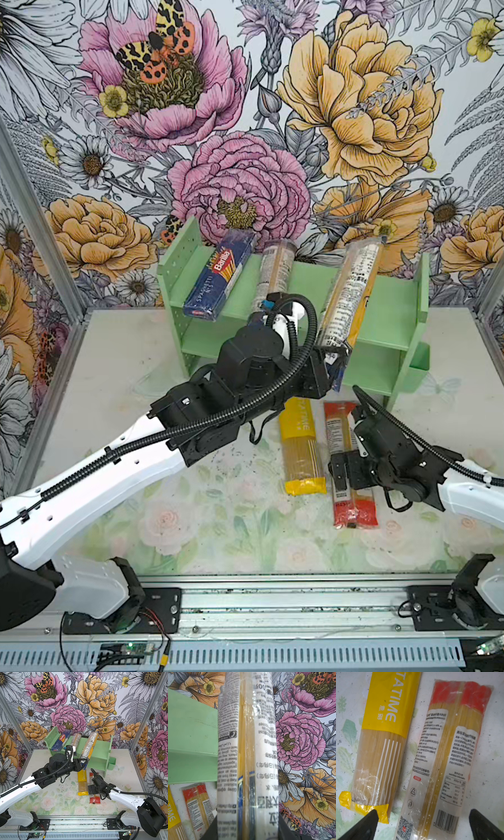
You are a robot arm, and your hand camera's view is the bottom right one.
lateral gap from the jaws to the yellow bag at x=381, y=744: 0.059 metres to the left
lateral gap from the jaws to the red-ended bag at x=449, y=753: 0.035 metres to the right
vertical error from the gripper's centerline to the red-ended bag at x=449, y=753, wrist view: 0.040 metres up
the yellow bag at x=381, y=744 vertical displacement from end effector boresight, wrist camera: 0.045 metres up
